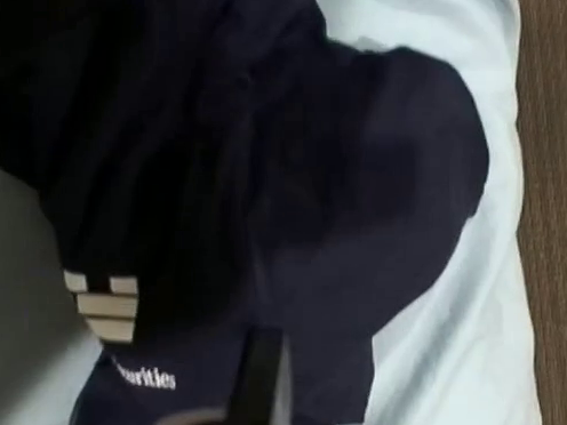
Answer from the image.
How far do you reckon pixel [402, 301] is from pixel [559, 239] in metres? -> Approx. 1.076 metres.
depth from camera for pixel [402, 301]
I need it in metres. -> Approx. 0.335 metres.
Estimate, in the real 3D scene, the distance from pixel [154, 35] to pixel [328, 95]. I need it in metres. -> Approx. 0.069 metres.
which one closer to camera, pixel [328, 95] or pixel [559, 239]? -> Pixel [328, 95].
